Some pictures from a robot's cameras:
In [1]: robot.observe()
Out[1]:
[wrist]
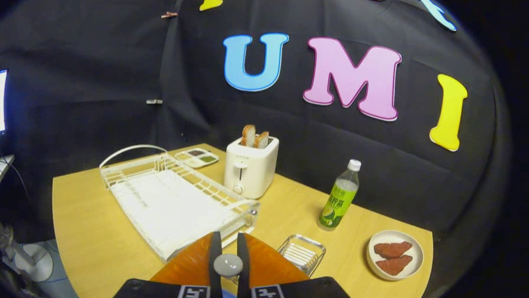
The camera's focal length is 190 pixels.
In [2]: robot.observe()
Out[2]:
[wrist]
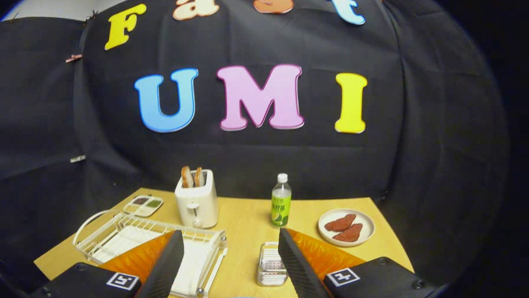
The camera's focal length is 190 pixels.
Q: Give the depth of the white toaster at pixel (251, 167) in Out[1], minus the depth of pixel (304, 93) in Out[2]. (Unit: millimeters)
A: -261 millimetres
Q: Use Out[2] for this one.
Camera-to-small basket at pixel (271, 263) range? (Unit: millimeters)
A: 347 millimetres
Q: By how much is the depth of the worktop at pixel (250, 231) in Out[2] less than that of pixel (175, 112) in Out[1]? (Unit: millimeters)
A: 431 millimetres
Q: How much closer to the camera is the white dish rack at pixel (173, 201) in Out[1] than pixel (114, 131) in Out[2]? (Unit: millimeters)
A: 330 millimetres
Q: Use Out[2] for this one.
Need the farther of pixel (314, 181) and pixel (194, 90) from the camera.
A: Pixel (314, 181)
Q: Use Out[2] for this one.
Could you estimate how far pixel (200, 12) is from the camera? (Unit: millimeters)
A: 636 millimetres
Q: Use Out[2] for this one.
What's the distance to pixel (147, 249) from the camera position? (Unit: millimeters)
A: 88 millimetres
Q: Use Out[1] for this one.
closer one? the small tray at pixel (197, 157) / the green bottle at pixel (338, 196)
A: The green bottle
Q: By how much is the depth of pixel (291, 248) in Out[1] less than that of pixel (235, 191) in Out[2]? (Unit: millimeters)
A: 502 millimetres
